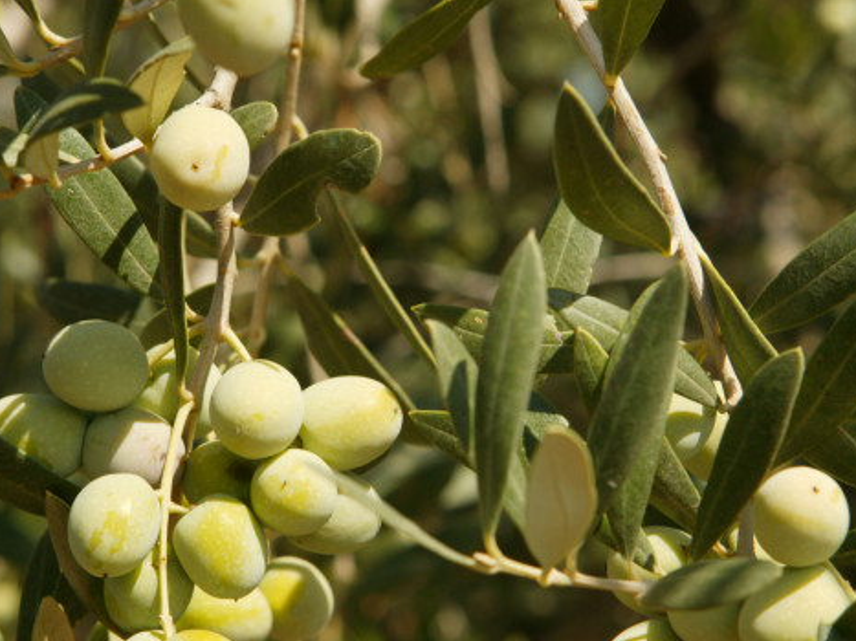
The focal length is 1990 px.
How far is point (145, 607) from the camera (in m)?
0.362
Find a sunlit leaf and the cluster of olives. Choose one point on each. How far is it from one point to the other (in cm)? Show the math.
Sunlit leaf: at (506, 376), depth: about 33.5 cm
Cluster of olives: at (206, 519), depth: about 35.4 cm
Difference across the image: about 5.8 cm
Depth difference = 35.4 - 33.5 = 1.9 cm
Straight-line distance = sqrt(difference across the image^2 + depth difference^2) = sqrt(5.8^2 + 1.9^2) = 6.1 cm
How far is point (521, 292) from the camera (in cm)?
33.4
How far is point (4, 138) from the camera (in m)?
0.363
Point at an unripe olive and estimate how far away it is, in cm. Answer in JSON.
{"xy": [790, 616], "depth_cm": 33.8}
